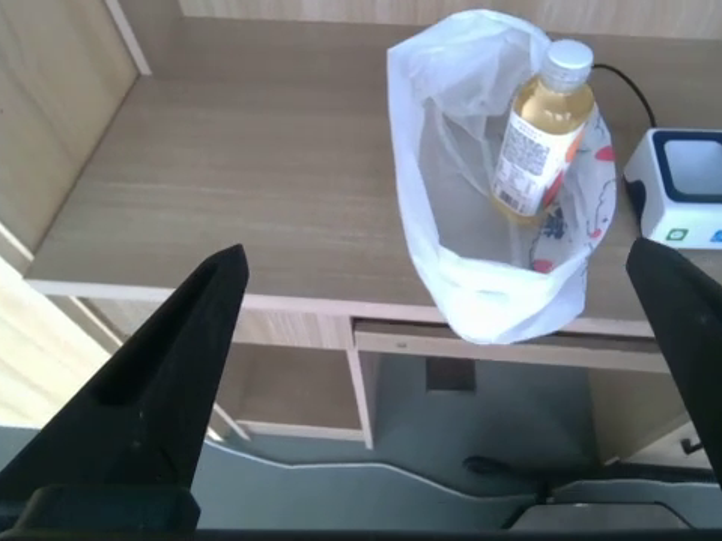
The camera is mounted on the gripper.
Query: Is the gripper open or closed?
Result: It is open.
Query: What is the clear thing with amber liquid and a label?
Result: It is a drink bottle.
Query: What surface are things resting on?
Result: A wooden counter.
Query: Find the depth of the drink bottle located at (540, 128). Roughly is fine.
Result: 43 centimetres
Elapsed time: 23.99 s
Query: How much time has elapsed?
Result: The elapsed time is 23.99 s.
